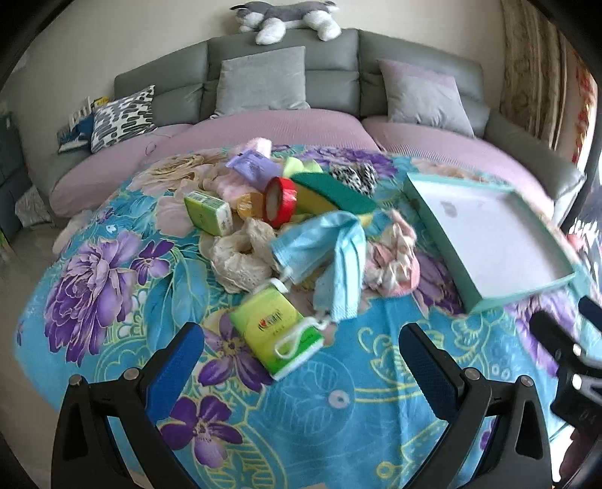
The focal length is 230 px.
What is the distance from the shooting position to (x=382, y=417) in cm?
13.0

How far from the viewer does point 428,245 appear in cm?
25.5

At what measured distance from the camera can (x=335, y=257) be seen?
185mm

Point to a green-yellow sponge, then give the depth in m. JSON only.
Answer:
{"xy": [331, 192], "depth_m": 0.241}

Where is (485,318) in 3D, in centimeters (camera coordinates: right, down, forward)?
(19.5, 6.2, 17.9)

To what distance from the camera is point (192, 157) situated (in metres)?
0.46

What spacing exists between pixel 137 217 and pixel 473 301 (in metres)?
0.46

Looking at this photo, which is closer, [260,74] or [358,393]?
[358,393]

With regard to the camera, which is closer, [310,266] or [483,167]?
[310,266]

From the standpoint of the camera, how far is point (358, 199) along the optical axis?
24.8cm

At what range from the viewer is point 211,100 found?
894 mm

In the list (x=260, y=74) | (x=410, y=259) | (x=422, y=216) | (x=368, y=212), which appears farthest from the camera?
(x=260, y=74)

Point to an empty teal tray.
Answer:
[452, 241]

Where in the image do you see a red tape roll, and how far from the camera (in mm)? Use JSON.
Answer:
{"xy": [280, 201], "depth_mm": 235}

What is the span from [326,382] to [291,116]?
0.78m

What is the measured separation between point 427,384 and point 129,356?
0.23 metres

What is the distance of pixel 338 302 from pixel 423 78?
1.05m

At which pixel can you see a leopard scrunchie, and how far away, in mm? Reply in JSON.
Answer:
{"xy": [354, 175], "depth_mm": 290}

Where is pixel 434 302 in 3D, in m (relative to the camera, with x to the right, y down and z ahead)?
(0.133, 0.044, 0.200)

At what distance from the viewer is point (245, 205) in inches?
10.63

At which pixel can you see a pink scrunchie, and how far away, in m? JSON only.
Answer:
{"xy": [393, 263], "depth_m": 0.202}

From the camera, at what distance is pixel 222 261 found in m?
0.21

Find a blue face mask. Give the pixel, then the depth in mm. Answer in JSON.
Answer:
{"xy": [327, 245], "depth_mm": 203}
